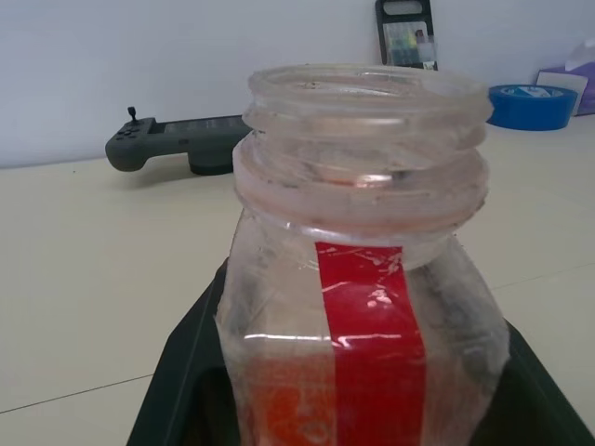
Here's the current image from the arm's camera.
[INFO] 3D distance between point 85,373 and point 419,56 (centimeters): 53.1
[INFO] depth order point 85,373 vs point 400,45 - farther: point 400,45
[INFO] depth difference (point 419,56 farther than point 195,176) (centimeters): 8.3
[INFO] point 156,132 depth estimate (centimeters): 40.3
